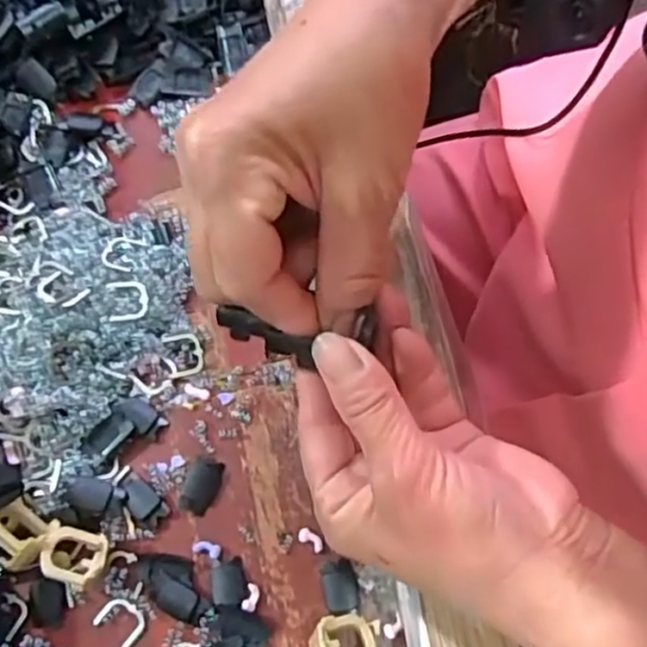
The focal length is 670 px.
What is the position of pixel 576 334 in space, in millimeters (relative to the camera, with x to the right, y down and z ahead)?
(115, 7, 311)

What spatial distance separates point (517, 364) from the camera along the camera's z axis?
14.28 inches

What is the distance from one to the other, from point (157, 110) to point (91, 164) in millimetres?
41

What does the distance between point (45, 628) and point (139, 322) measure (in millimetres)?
136

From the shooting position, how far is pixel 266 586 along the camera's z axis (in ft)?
0.869

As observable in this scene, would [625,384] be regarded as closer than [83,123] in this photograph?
Yes

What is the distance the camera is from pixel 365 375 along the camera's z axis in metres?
0.211

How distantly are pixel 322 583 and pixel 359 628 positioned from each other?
23 millimetres

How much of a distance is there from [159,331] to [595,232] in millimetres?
194

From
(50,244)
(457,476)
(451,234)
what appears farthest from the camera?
(451,234)

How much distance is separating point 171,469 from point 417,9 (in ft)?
0.625

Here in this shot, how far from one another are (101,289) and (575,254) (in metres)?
0.212

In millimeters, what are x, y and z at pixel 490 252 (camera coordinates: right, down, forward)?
(102, -40, 426)

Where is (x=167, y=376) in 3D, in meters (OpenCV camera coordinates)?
(-0.069, 0.024, 0.298)

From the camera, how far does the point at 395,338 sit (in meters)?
0.233

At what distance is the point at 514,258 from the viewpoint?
0.385 meters

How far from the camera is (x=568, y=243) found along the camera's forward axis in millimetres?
321

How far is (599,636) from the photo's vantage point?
0.185 m

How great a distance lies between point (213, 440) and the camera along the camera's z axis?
0.289 m

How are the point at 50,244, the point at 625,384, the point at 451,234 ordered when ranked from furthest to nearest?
the point at 451,234 > the point at 50,244 > the point at 625,384

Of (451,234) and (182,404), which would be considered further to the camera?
(451,234)

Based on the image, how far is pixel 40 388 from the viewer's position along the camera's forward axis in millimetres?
287

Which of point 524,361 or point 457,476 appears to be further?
point 524,361
